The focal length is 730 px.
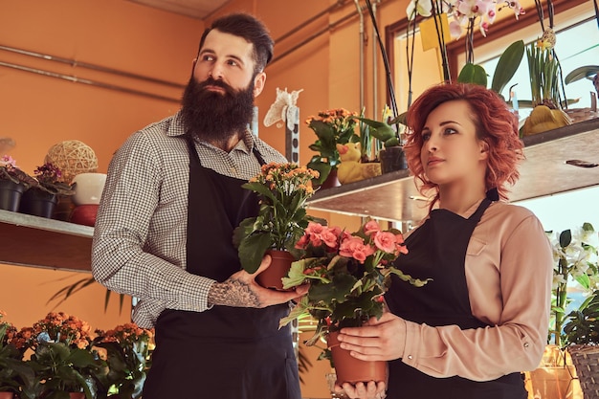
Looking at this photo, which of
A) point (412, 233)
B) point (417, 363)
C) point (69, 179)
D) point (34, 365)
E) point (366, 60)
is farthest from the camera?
point (366, 60)

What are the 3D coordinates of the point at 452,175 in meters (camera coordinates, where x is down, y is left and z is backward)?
(-0.06, -0.36, -1.73)

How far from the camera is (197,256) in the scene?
1.86 metres

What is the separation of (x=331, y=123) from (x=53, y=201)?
1.11 metres

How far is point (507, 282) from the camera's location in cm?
152

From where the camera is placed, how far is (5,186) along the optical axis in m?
2.28

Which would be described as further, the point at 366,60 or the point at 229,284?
the point at 366,60

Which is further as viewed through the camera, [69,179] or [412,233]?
[69,179]

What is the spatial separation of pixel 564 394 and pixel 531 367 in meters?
0.74

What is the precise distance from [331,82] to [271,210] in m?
3.26

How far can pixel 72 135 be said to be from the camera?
5637 mm

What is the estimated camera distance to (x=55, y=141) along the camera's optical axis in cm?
555

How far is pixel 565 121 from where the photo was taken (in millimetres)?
2086

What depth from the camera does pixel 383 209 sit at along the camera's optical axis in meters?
2.74

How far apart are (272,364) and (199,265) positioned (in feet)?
1.01

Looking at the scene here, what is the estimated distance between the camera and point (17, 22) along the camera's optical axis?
5508 millimetres

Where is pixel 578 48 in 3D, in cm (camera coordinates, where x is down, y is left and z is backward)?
(-78, -144, -380)

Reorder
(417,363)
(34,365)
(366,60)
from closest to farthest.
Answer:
(417,363) < (34,365) < (366,60)

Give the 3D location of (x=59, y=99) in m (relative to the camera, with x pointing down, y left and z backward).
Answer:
(-0.77, 1.85, -5.64)

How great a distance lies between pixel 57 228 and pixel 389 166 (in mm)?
1111

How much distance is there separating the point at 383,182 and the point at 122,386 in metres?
1.07

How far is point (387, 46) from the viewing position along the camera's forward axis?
4.56m

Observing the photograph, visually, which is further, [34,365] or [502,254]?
[34,365]
